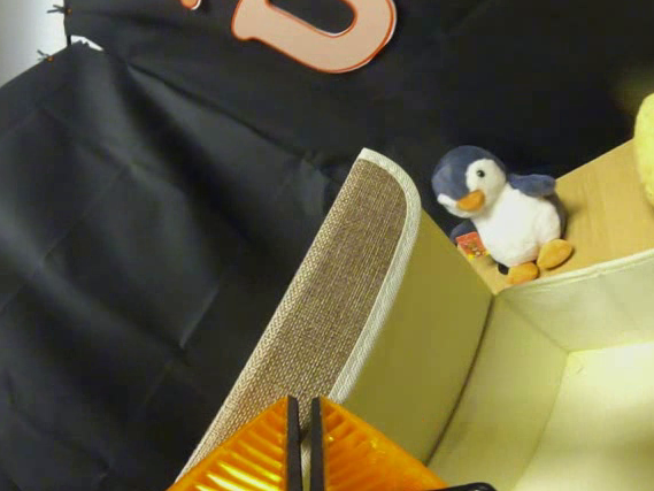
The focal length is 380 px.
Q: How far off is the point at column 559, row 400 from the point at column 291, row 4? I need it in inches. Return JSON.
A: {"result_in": 31.1}
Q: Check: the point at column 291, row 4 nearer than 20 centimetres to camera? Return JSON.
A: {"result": false}
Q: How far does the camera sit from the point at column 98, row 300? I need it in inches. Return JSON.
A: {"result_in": 28.5}
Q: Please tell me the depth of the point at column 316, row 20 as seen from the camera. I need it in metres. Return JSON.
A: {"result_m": 0.576}
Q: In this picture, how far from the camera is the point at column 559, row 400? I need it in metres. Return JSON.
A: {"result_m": 0.288}
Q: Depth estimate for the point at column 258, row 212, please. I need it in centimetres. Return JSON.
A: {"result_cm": 95.8}
